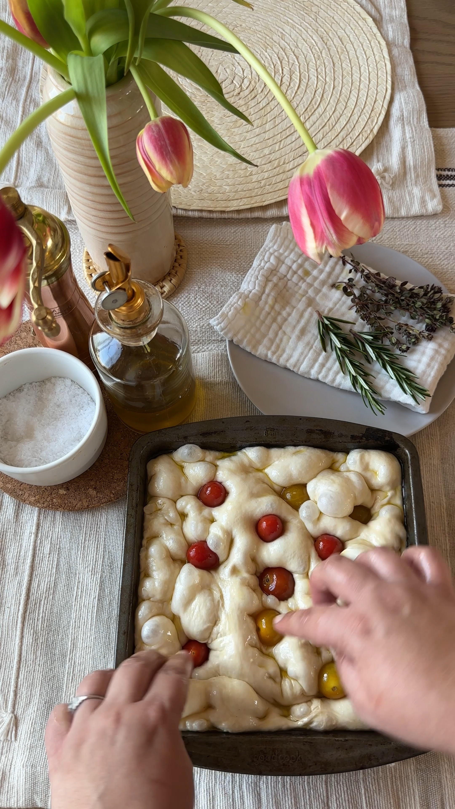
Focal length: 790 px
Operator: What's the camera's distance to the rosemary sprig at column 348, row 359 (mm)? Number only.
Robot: 668
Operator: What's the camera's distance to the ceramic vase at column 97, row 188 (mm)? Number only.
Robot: 614
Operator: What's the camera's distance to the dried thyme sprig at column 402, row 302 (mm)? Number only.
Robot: 684
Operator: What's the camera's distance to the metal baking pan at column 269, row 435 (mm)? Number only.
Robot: 600
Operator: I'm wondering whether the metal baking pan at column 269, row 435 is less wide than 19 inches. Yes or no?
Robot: yes
